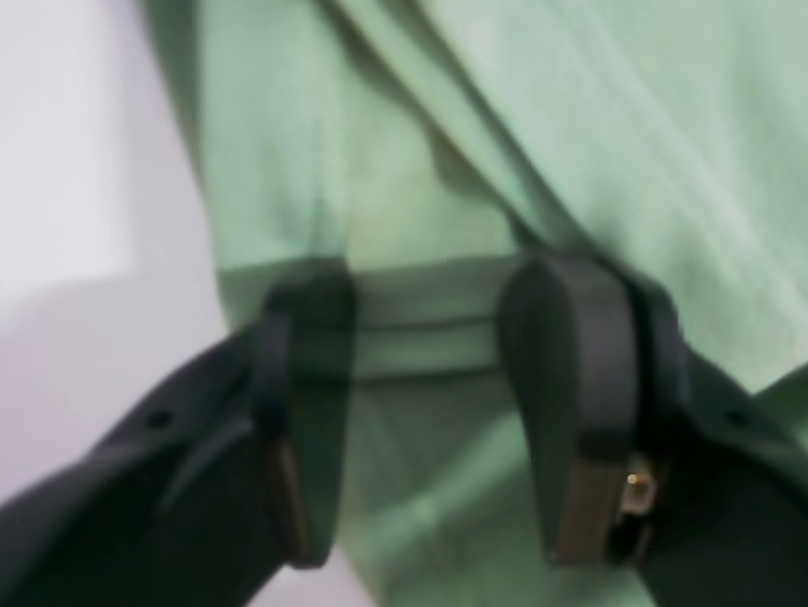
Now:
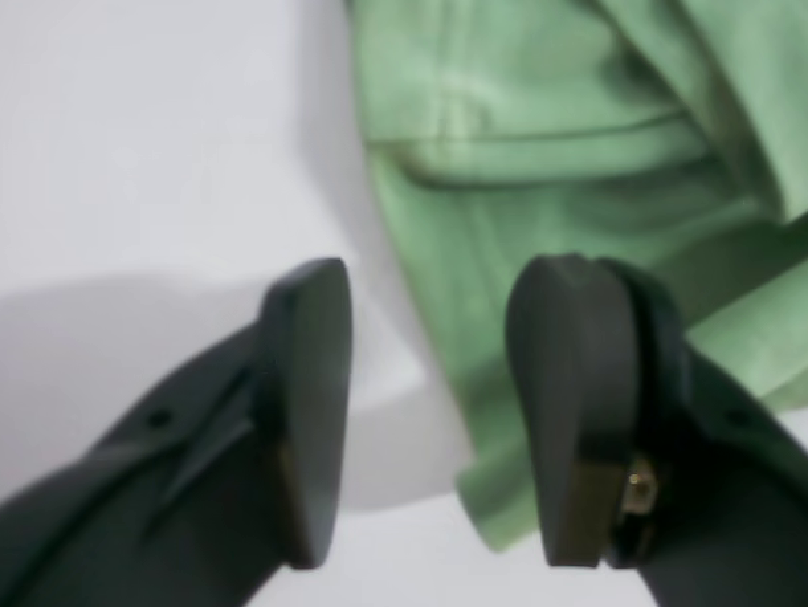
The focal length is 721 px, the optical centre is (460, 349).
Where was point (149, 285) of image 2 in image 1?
[40, 345]
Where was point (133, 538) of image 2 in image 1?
on the gripper
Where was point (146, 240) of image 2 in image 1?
[35, 290]
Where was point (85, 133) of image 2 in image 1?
out of view
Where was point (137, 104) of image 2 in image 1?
[18, 118]
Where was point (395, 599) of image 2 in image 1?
out of view
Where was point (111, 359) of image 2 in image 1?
out of view
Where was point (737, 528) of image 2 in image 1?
on the gripper
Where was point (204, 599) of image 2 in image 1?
on the gripper
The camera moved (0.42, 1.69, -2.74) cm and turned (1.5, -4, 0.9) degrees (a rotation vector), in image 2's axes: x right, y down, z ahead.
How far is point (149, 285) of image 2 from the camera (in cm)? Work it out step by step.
Match in image 1: (40, 345)
Lens distortion: small
Corrected for the turn = (40, 345) rotated by (-1.5, 4, -0.9) degrees = (105, 370)
Shift in y = 370 - 285 = 85 px
Pixels from centre = 370 - 349 = 21 px
Depth = (focal length * move down - pixels from centre * move ahead) / shift = (721 * 1.69 - 21 * (-2.74)) / 85 = (1218.49 - (-57.54)) / 85 = 1276.03 / 85 = 15.0 cm
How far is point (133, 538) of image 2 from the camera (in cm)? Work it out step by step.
Match in image 1: it moves with the camera, so can't triangulate
Estimated depth: about 7.1 cm
